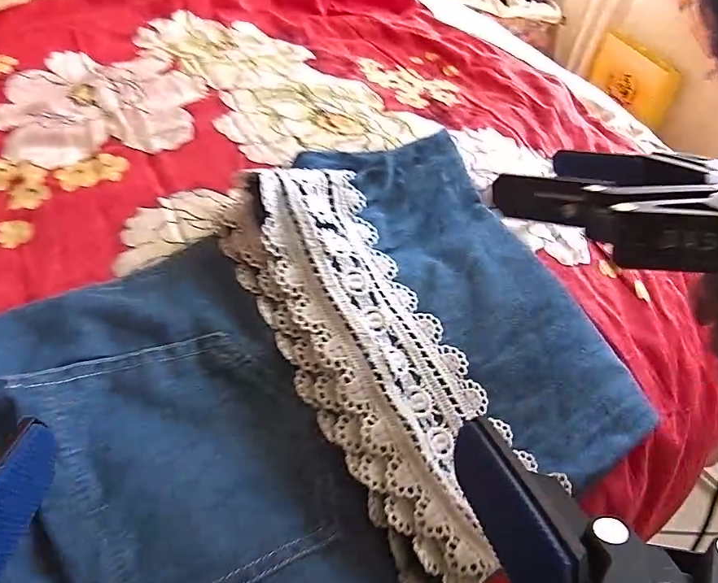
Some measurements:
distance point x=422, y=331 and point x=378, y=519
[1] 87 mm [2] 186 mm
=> 1
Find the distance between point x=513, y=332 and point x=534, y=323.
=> 19 mm
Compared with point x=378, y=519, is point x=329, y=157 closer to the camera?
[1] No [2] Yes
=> 1
